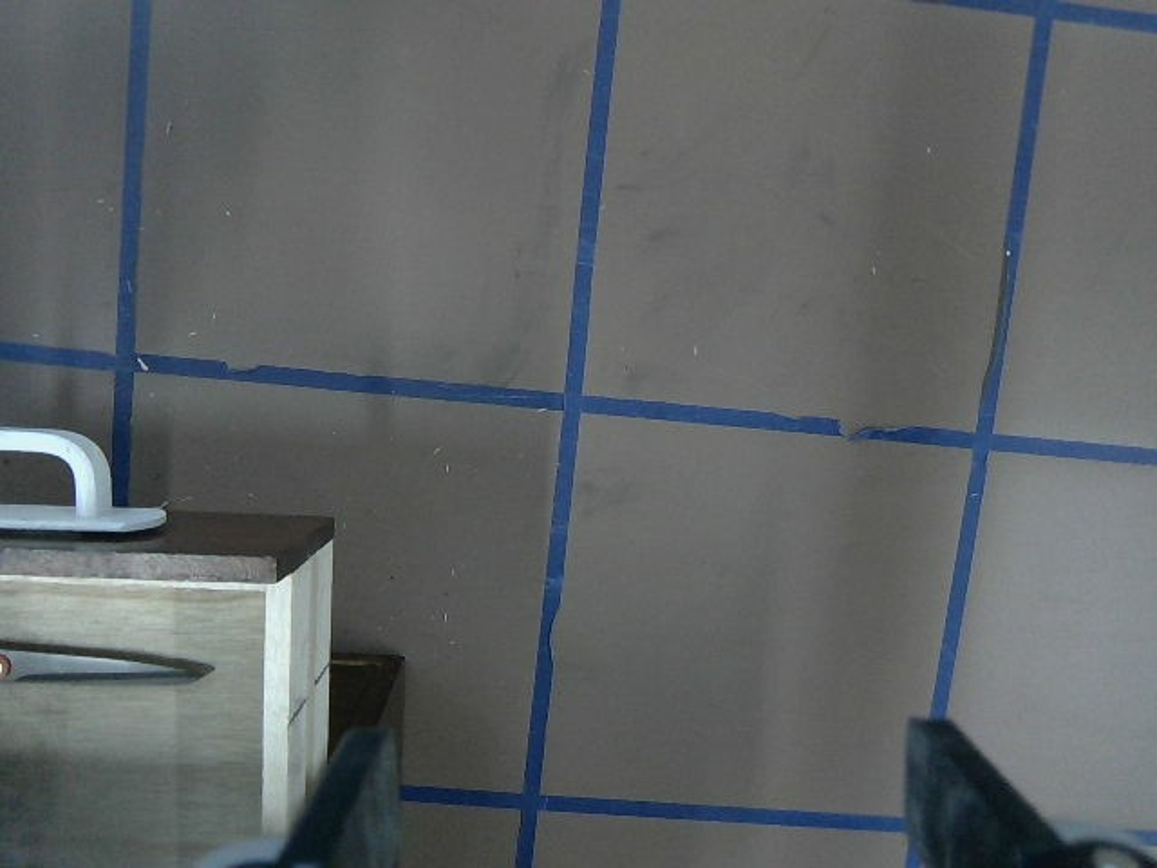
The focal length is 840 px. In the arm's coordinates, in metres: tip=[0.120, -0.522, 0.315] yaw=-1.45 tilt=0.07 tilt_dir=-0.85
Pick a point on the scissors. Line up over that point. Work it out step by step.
Scissors: pixel (26, 660)
Where the gripper would land: (577, 503)
Error right in the picture ≈ -0.236 m
Error up in the picture ≈ -0.040 m
Picture right, in the arm's axes = (cos(yaw), sin(yaw)) = (cos(-1.45), sin(-1.45)) = (0.121, -0.993)
Picture up, in the arm's axes = (-sin(yaw), cos(yaw)) = (0.993, 0.121)
Move = error right × picture right + error up × picture up = -0.236 × (0.121, -0.993) + (-0.040) × (0.993, 0.121) = (-0.068, 0.230) m
New position = tip + move = (0.120, -0.522) + (-0.068, 0.230) = (0.052, -0.292) m
Distance to move = √((-0.068)² + 0.230²) = 0.240 m
Lined up to begin with (within 0.02 m)? 0.240 ≥ 0.02, so no
